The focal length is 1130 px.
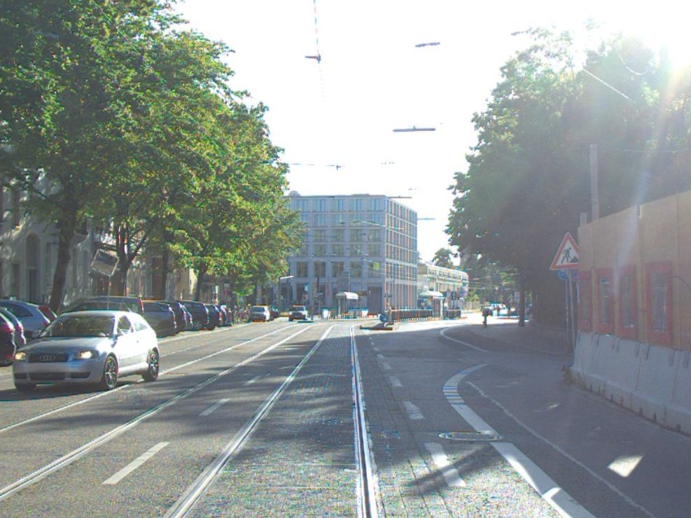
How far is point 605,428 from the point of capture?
13.9 meters

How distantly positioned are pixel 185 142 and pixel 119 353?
21.1 metres

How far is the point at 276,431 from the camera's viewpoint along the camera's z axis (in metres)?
13.2

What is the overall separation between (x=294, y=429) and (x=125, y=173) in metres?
28.5

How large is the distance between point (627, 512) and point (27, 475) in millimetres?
5216

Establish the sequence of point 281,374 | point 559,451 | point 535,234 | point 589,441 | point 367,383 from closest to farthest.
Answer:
point 559,451 < point 589,441 < point 367,383 < point 281,374 < point 535,234

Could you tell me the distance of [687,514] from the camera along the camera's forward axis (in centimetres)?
819

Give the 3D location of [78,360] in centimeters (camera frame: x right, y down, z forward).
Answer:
(-478, 174, 2035)

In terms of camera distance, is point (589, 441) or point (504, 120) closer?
point (589, 441)

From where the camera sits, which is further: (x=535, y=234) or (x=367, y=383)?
(x=535, y=234)

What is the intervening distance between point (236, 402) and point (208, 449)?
527 cm

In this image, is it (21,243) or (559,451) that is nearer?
(559,451)

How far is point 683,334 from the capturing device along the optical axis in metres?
15.1

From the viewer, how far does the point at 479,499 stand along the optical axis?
8853 mm

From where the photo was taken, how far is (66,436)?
1267 centimetres

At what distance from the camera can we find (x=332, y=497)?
348 inches

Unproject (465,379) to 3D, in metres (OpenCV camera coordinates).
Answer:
(2.33, 2.25, 21.98)

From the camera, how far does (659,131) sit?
35.4m

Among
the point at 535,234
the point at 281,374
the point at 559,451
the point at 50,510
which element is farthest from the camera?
the point at 535,234

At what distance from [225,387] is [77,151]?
16893 mm

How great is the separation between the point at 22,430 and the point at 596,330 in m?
11.6

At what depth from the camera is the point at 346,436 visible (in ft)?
41.5

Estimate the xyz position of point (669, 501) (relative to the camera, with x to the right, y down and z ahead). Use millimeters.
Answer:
(2547, 1814, 8737)
